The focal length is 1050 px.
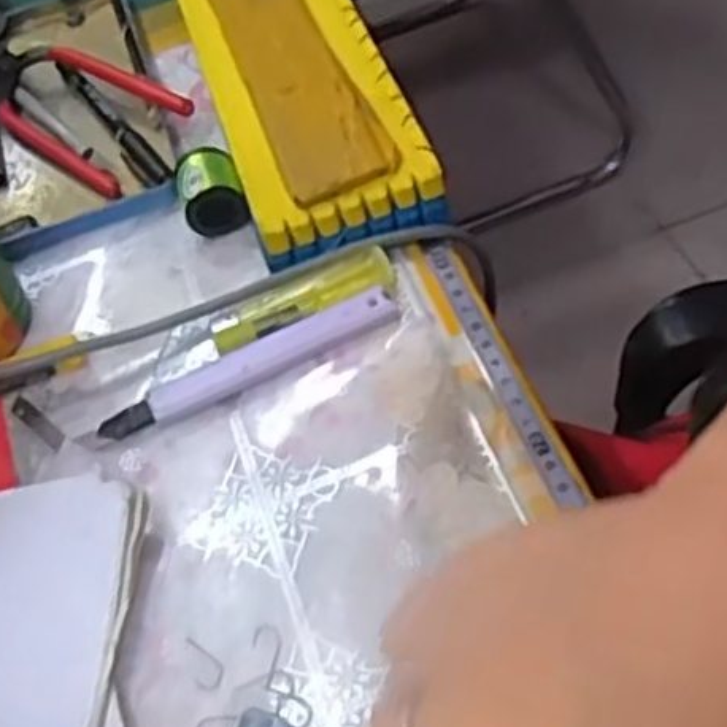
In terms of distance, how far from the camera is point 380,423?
1.262 feet

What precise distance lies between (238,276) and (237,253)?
0.046 feet

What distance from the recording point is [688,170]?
144.1 cm

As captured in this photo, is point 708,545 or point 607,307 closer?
point 708,545

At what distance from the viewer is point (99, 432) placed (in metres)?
0.403

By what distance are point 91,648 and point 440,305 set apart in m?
0.185

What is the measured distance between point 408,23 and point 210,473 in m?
1.462

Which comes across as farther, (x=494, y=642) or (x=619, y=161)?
(x=619, y=161)

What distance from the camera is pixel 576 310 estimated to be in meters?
1.375

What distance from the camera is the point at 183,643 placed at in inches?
13.80

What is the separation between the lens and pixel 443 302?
42.2 cm

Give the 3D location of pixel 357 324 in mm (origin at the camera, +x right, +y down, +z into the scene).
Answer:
(-2, -15, 415)

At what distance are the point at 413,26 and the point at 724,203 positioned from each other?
600mm

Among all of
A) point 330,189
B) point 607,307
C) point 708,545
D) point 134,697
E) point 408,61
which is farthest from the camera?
point 408,61

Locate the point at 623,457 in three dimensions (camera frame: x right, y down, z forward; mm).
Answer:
(118, 43, 480)

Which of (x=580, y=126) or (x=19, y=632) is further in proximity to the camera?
(x=580, y=126)

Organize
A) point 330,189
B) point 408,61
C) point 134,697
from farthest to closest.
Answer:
1. point 408,61
2. point 330,189
3. point 134,697

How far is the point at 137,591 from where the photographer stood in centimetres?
36.6

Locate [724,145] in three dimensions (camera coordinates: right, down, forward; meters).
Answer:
(0.496, -0.300, 1.448)

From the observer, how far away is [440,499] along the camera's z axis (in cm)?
36.2

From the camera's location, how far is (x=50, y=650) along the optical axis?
34.0 cm

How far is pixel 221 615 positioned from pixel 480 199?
1162mm

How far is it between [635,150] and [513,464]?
1.166 meters
